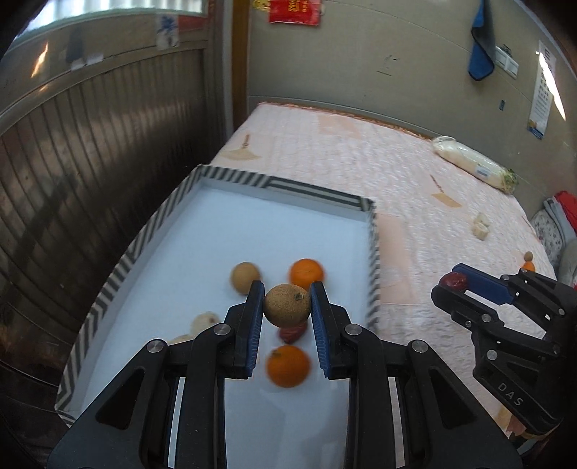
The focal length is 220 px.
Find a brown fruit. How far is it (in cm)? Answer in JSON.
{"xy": [287, 303], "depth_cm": 10.3}
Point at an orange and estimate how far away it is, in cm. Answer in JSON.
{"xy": [287, 363], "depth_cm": 12.9}
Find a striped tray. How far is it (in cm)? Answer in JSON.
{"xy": [225, 215], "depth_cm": 25.6}
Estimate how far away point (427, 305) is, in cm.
19.2
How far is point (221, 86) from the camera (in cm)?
56.5
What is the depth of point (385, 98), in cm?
61.1
